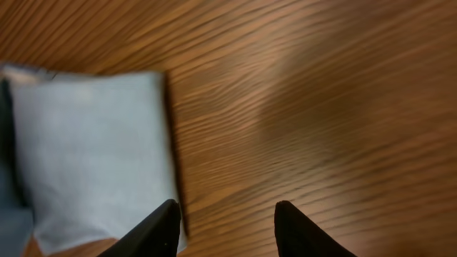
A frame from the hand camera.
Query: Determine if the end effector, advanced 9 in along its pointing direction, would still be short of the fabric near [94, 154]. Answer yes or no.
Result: no
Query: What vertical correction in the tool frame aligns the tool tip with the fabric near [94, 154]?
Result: 2.1 in down
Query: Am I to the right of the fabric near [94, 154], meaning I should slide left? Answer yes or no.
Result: yes
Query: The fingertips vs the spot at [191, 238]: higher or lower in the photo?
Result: higher
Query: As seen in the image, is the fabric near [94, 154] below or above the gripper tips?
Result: above
